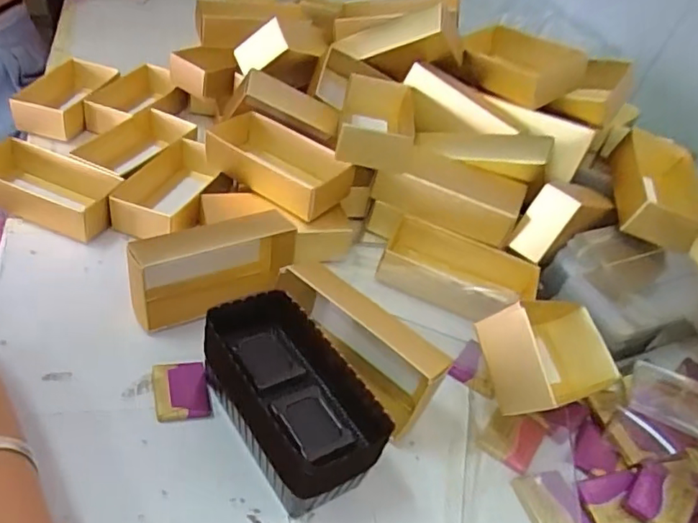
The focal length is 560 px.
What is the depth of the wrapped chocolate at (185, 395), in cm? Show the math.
Endpoints: (177, 363), (184, 420)
Physical size ≈ 3.6 cm
Apparent size = √((184 - 177)² + (420 - 363)²) = 57 px
Depth = focal length × physical size / apparent size = 560 × 3.6 / 57 = 35.4 cm
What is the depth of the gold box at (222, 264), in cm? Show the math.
Endpoints: (130, 290), (294, 250)
Physical size ≈ 11.8 cm
Apparent size = √((294 - 130)² + (290 - 250)²) = 169 px
Depth = focal length × physical size / apparent size = 560 × 11.8 / 169 = 39.1 cm
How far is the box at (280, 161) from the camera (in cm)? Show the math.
Endpoints: (207, 131), (343, 200)
Physical size ≈ 12.6 cm
Apparent size = √((343 - 207)² + (200 - 131)²) = 153 px
Depth = focal length × physical size / apparent size = 560 × 12.6 / 153 = 46.1 cm
